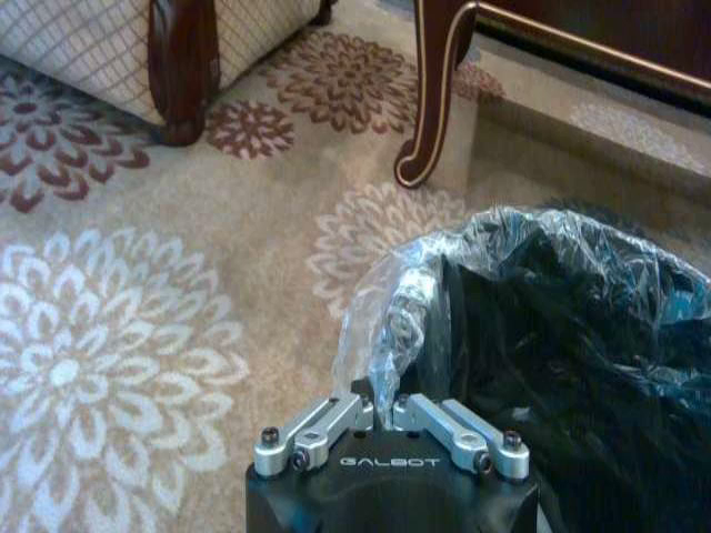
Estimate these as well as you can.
Report the depth value at the point at (534, 137). (Unit: centimeters) Roughly is fine. Just the number.
111
Which lies at the greater depth: the point at (103, 355) or the point at (457, 39)?
point at (457, 39)
Looking at this photo, what's the depth of the point at (559, 323)? (Unit: centimeters) Roughly is fine. Just the number.
23
Where along the depth axis is the point at (508, 179), counting from the camera? (Unit: centimeters) Roughly is fine. Just the number.
93
Estimate the camera's range to the point at (591, 398). (Unit: centimeters) Roughly is fine. Just the number.
23
